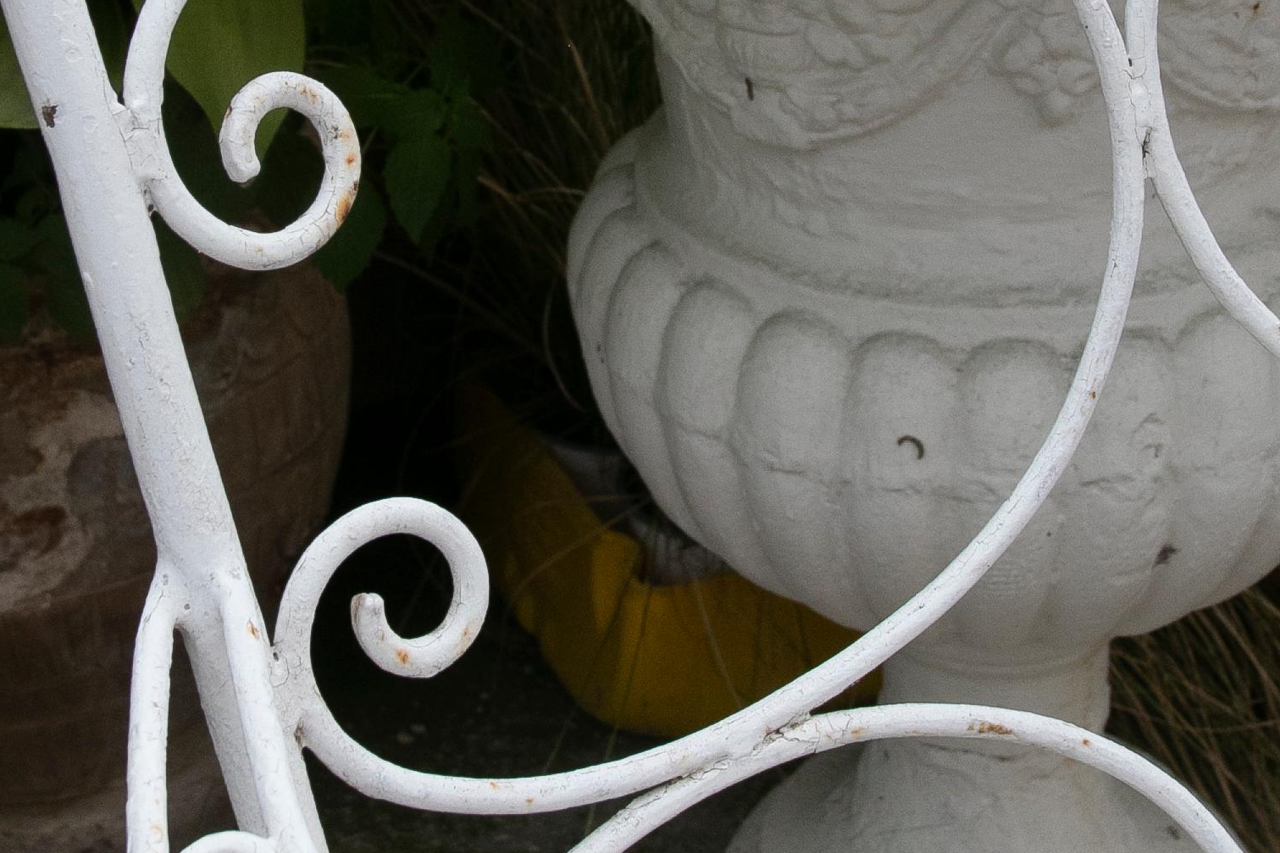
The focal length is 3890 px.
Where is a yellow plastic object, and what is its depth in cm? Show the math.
Pixel: (612, 595)
Opposite edges: (459, 465), (871, 694)
Size in the image = sqrt((871 - 459)^2 + (694 - 465)^2) = 471 px
Actual size: about 22.2 cm
Depth = focal length * actual size / size in the image = 3890 * 22.2 / 471 = 183.4 cm
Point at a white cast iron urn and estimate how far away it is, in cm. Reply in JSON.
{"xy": [947, 293], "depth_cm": 142.6}
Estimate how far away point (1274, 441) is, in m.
1.430
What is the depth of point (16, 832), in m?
1.773
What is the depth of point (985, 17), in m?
1.368
